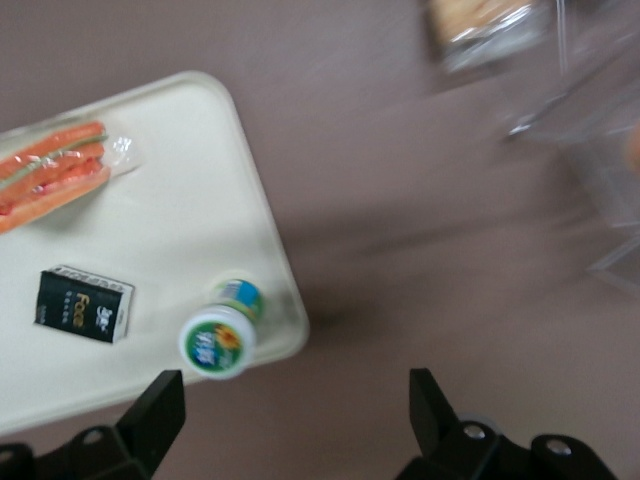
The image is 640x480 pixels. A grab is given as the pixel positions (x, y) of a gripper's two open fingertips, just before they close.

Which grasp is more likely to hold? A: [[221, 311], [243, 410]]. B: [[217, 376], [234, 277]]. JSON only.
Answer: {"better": "B", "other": "finger_hits_object"}

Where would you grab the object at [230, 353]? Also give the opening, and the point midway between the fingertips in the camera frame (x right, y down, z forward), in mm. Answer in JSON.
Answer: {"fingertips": [[181, 307], [266, 348]], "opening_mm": 72, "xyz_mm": [-76, 67, 294]}

